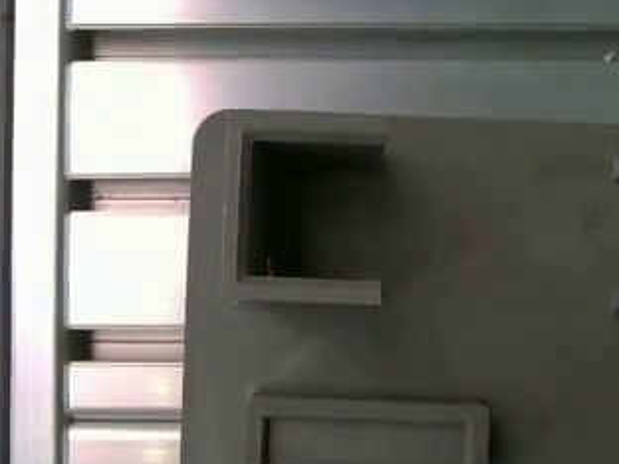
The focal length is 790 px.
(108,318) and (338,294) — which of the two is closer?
(338,294)

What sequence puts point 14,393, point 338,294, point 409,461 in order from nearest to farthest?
point 338,294 → point 409,461 → point 14,393

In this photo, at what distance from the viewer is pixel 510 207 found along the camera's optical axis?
198mm

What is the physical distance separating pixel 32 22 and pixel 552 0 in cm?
13.8

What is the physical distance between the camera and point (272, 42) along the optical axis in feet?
0.693

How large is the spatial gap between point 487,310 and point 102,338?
10.1 cm

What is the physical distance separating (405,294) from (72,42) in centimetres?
11.2

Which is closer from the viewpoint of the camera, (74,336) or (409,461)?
(409,461)

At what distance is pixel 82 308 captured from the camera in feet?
0.681

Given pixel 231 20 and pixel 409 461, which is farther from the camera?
pixel 231 20

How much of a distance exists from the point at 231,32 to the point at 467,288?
0.092 meters

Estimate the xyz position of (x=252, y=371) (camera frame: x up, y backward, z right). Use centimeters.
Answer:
(-3.5, -19.7, -1.4)

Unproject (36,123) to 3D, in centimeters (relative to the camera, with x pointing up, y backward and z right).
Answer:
(2.9, -21.1, -7.2)

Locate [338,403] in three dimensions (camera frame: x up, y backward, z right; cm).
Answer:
(-4.1, -18.7, 0.7)

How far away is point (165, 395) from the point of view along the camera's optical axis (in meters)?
0.205

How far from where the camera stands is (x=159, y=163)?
0.685 feet

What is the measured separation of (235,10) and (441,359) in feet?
0.348

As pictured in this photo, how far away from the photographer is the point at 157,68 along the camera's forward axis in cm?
21.0

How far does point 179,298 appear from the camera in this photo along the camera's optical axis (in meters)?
0.206

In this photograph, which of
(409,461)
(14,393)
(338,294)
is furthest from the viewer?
(14,393)

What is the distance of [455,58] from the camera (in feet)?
0.683

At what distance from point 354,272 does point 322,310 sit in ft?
0.041

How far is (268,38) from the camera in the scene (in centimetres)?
21.1
